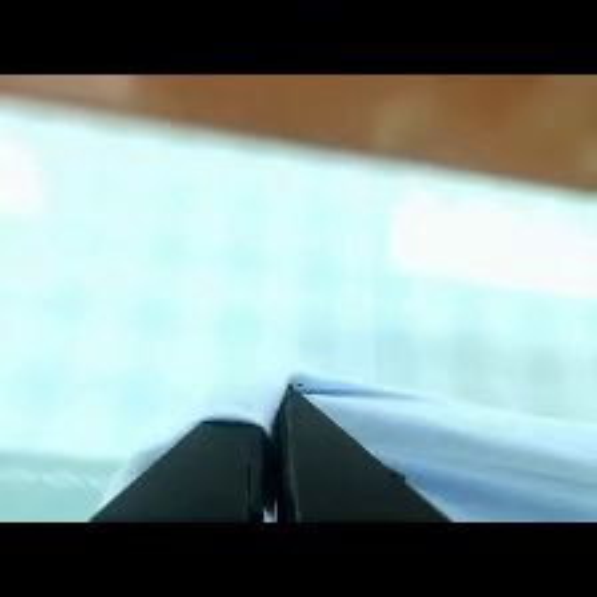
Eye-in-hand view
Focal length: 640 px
If I'm looking through this camera, how far away is the surface at [89, 283] (cm)? Just the number.
Answer:
36.9
Estimate depth: the surface at [158, 254]. Answer in cm. Just the number.
Answer:
38.5
Using depth, how far is the surface at [89, 283] from the surface at [158, 254] (cm)? Just the number.
Answer:
4.4
